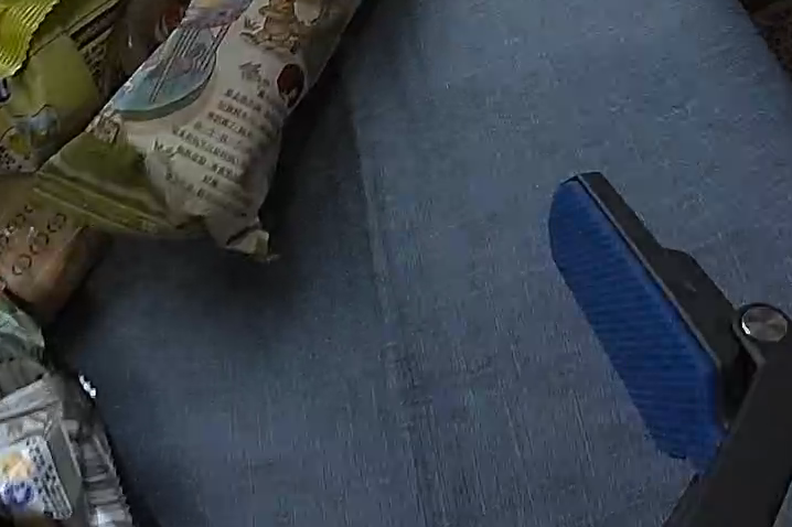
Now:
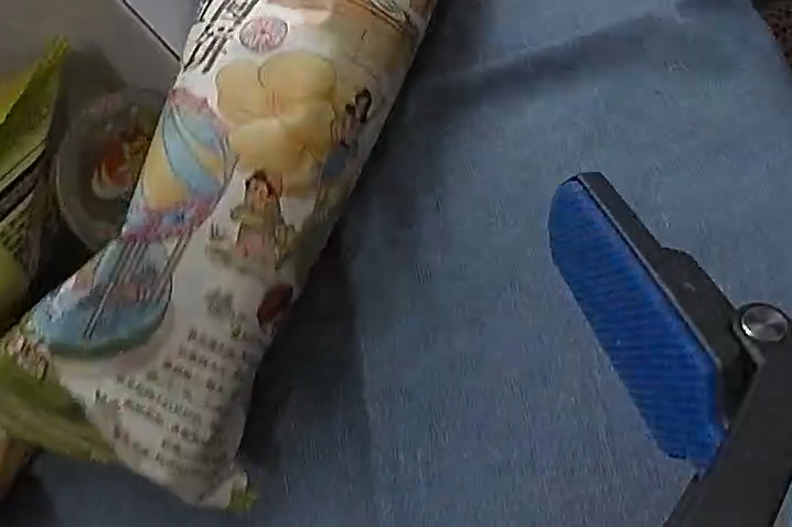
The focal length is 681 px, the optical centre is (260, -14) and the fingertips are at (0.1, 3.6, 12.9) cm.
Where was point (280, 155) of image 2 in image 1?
out of view
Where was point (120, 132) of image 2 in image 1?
out of view
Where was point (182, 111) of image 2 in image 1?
out of view
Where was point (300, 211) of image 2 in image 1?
[309, 13]
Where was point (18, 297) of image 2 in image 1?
[91, 111]
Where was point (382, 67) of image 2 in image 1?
out of view
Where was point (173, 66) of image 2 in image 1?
out of view
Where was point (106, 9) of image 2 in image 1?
out of view
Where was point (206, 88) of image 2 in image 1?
out of view
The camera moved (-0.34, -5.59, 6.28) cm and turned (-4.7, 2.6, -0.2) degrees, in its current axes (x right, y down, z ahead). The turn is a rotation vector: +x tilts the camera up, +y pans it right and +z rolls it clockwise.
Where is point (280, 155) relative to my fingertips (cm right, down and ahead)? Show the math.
Match in image 1: out of view, so can't triangulate
Depth ≈ 14.2 cm
Right of the camera = (x − centre x) × depth ÷ focal length = (280 − 260) × 14.2 ÷ 681 = 0.4 cm
Down from the camera = (y − centre y) × depth ÷ focal length = (155 − (-14)) × 14.2 ÷ 681 = 3.5 cm
Offset = (right, down, depth) − fingertips = (0.4, 3.5, 14.2) − (0.1, 3.6, 12.9) = (0.3, -0.1, 1.3) cm
Would the fingertips close on that exact spot? maybe
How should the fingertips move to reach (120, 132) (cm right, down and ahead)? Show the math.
Match in image 1: out of view, so can't triangulate
Depth ≈ 18.1 cm
Right of the camera = (x − centre x) × depth ÷ focal length = (120 − 260) × 18.1 ÷ 681 = -3.7 cm
Down from the camera = (y − centre y) × depth ÷ focal length = (132 − (-14)) × 18.1 ÷ 681 = 3.9 cm
Offset = (right, down, depth) − fingertips = (-3.7, 3.9, 18.1) − (0.1, 3.6, 12.9) = (-3.8, 0.3, 5.2) cm
Would the fingertips close on that exact spot? no
